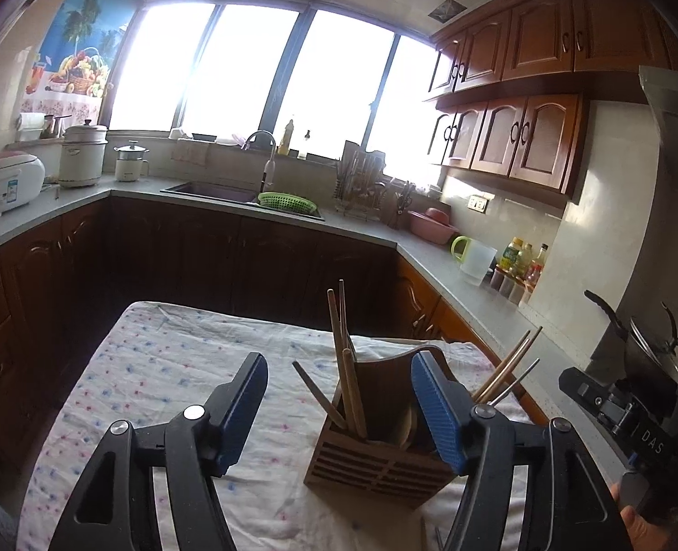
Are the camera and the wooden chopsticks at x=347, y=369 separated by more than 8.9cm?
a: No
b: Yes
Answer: b
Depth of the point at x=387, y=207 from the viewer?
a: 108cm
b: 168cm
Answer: b
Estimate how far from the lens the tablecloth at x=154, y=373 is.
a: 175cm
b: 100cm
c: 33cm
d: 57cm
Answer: c
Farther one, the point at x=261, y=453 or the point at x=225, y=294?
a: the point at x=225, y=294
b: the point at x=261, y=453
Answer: a
